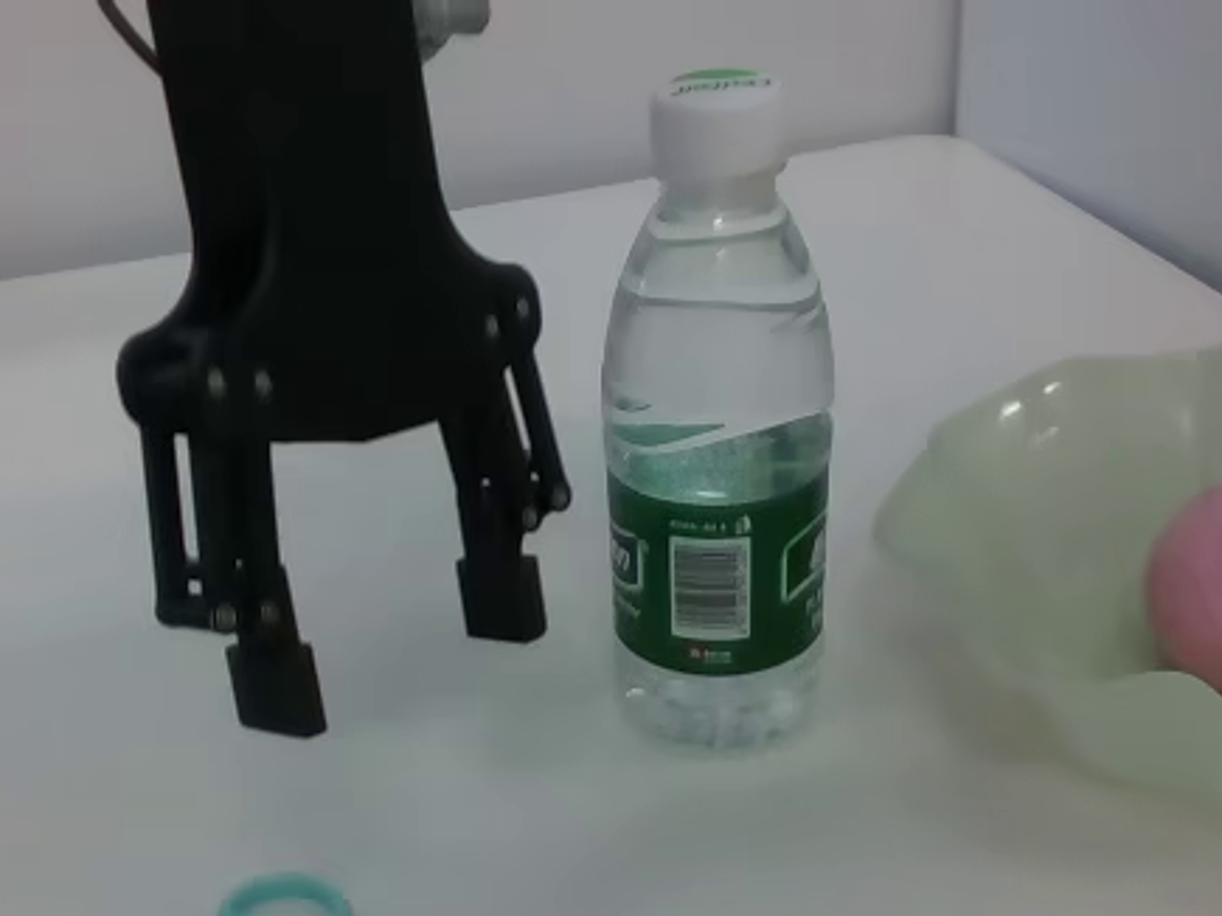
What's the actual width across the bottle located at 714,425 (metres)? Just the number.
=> 0.058
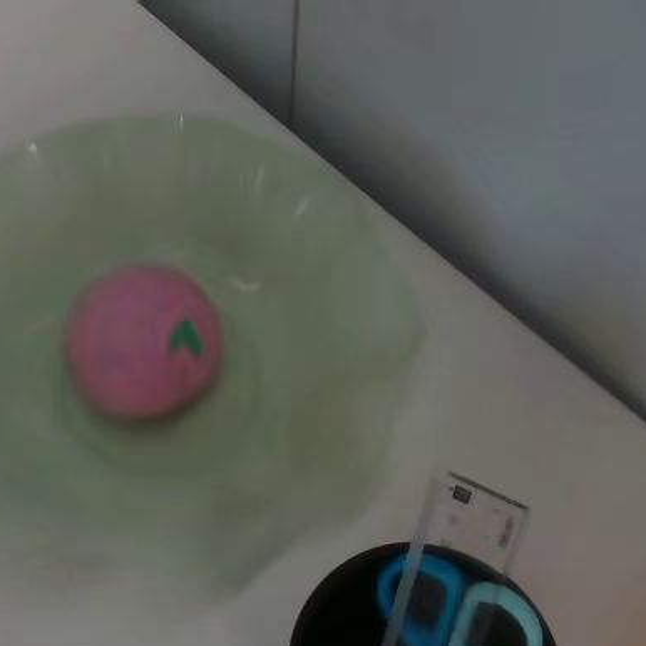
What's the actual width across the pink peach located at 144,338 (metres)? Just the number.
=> 0.065
